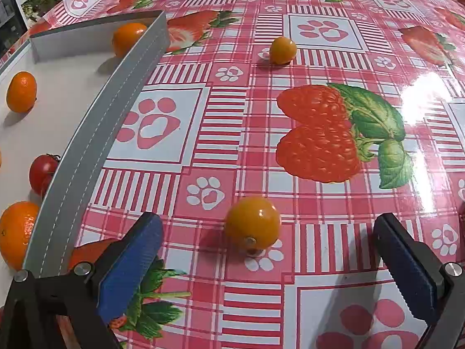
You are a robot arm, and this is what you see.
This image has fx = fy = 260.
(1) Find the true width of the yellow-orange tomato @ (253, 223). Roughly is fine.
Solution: Roughly 0.02 meters
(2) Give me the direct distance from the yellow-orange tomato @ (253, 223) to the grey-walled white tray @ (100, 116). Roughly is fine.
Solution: Roughly 0.11 meters
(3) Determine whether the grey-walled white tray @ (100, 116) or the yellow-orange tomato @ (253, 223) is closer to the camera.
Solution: The yellow-orange tomato
